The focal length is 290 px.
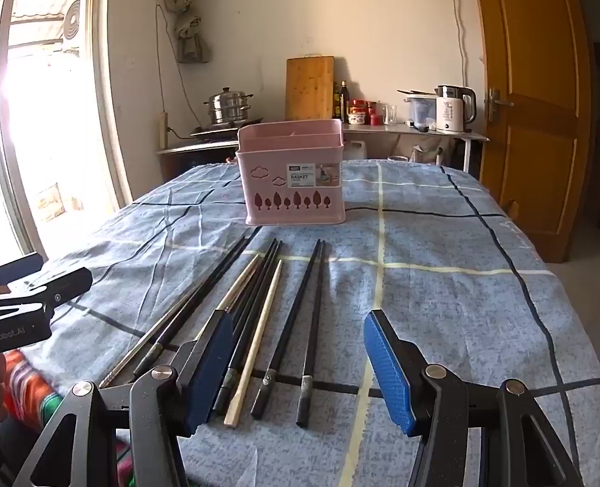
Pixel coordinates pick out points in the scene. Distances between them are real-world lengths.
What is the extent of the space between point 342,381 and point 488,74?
5.118ft

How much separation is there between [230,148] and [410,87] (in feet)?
3.815

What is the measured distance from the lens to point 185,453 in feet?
0.429

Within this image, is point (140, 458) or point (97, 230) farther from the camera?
point (97, 230)

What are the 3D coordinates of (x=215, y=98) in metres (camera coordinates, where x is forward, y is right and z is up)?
(1.484, -0.499, 0.864)

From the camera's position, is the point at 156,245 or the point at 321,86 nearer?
the point at 156,245

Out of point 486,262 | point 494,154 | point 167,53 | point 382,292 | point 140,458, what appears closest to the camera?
point 140,458

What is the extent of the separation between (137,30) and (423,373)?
195.0 cm

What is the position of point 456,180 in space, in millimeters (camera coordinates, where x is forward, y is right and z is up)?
(553, 345, 138)

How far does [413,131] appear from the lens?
1223mm

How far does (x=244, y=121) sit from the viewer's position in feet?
5.004

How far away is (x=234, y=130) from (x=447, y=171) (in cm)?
117.3

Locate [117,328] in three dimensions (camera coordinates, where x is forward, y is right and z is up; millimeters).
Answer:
(234, -182, -85)

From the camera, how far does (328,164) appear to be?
0.370 metres

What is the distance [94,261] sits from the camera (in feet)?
1.165

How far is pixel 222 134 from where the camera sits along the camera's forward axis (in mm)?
1466

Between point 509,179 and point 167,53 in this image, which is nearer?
point 509,179

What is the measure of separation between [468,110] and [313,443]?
1.453 metres

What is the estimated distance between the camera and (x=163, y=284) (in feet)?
0.976

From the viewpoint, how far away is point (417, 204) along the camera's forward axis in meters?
0.443

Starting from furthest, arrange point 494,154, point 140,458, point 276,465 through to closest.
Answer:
point 494,154 > point 276,465 > point 140,458

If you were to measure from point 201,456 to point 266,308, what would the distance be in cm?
14.5

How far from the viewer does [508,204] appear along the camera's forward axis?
129.3 cm
